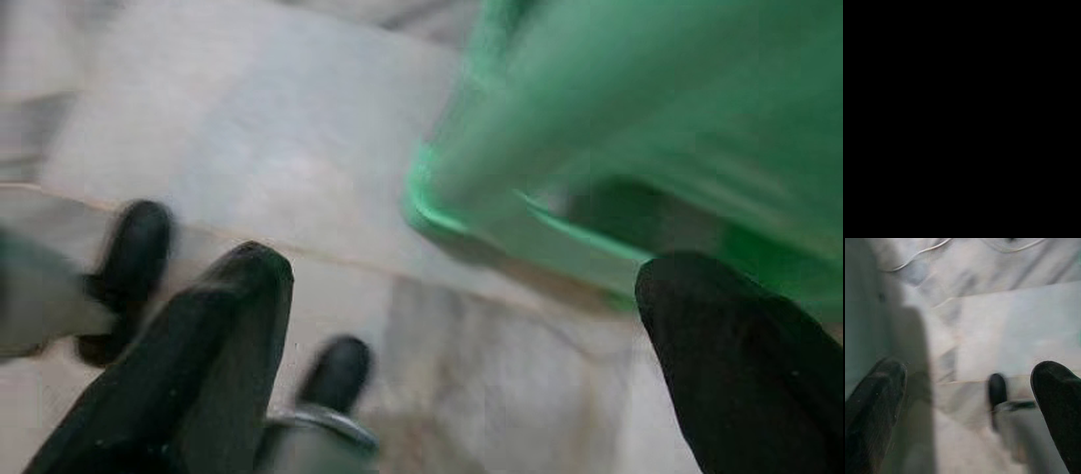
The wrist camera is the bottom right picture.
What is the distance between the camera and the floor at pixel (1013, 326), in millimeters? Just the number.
683
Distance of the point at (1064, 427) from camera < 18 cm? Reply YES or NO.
YES
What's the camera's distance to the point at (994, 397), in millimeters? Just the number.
660
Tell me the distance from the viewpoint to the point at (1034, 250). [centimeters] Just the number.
68
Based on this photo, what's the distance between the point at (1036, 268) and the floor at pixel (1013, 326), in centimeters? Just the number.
21
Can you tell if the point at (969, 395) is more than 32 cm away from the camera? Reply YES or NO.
YES
